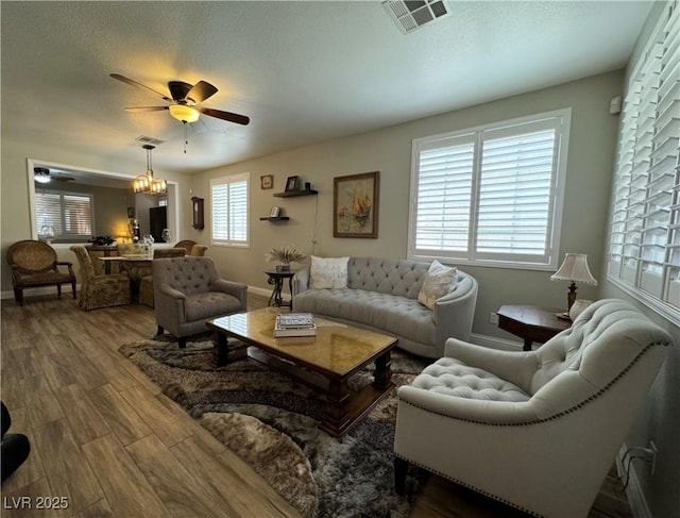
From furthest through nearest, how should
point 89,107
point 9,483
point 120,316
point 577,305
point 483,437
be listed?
point 120,316 > point 89,107 > point 577,305 > point 9,483 > point 483,437

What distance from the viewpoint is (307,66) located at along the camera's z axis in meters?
2.43

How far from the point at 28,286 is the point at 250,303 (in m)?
3.32

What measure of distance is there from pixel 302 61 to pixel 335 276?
2.36 meters

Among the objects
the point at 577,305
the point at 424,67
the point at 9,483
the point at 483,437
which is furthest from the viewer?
the point at 424,67

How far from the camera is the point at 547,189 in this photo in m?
2.75

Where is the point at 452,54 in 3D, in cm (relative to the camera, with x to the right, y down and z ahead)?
(89, -161, 225)

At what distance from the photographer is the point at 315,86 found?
278 centimetres

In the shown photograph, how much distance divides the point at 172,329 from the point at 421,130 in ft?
11.8

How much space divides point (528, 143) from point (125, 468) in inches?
156

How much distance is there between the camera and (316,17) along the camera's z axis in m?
1.89

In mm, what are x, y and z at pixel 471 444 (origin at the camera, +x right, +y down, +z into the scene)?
(521, 734, 1129)

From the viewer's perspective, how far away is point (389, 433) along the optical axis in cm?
173

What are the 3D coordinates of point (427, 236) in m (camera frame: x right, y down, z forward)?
(1.09, -0.28, 3.53)

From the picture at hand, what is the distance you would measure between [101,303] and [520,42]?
19.4 ft

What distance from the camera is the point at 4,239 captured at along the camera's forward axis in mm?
4691

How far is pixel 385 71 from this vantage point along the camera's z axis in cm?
250

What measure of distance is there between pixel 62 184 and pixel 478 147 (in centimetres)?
1000

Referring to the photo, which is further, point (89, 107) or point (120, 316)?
point (120, 316)

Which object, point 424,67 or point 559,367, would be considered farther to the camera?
point 424,67

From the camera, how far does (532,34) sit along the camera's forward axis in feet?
6.61

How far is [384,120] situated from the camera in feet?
11.7
